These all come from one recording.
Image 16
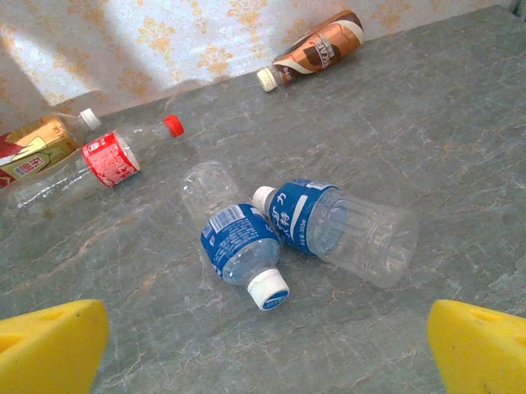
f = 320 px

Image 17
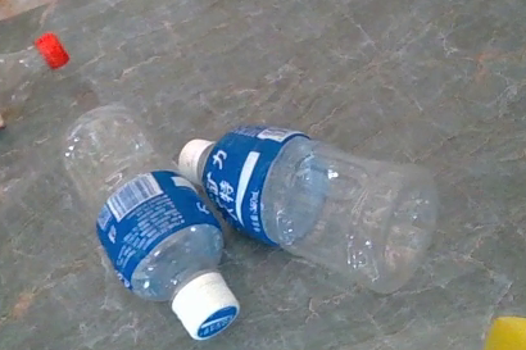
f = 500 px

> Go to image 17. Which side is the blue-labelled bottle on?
left
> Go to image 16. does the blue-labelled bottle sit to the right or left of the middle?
right
